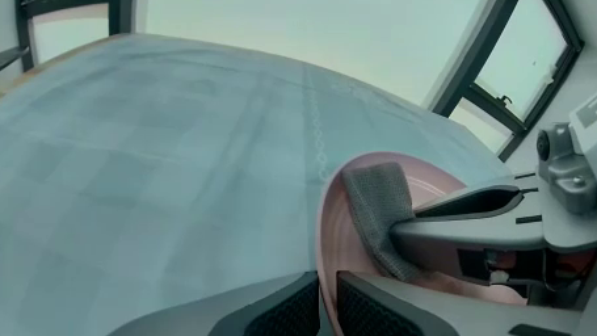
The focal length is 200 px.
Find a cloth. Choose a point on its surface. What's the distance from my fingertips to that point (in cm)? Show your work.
Where the fingertips would meet: at (341, 264), depth ≈ 11.0 cm
Cloth: at (379, 211), depth ≈ 15.3 cm
Forward = object depth - fingertip depth = 15.3 - 11.0 = 4.3 cm
Right of the fingertips ≈ 3.4 cm
Down from the fingertips ≈ -2.2 cm
Total distance = √(forward² + right² + down²) = √(4.3² + 3.4² + (-2.2)²) = 5.9 cm
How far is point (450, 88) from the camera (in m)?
0.891
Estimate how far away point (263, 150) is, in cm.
19.6
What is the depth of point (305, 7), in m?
0.671
